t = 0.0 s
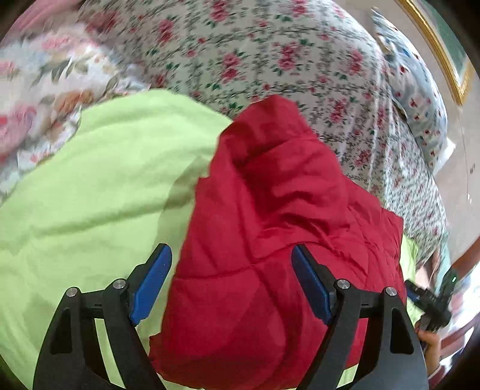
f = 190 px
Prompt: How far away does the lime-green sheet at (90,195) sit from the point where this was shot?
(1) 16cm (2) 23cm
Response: 1

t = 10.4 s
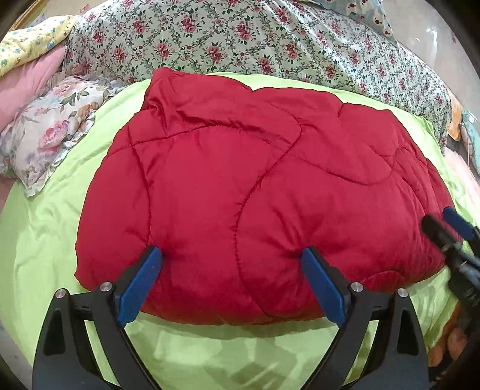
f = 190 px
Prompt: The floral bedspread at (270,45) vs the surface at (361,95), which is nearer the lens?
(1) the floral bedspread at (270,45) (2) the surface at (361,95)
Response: 1

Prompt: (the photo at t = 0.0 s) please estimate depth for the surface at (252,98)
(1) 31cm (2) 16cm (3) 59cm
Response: 1

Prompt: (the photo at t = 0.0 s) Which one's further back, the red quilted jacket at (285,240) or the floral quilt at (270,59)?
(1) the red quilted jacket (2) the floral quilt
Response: 2

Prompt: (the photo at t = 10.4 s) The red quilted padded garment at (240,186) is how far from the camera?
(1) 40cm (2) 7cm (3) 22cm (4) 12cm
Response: 4

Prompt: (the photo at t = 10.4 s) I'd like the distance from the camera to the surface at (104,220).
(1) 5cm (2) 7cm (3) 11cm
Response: 3

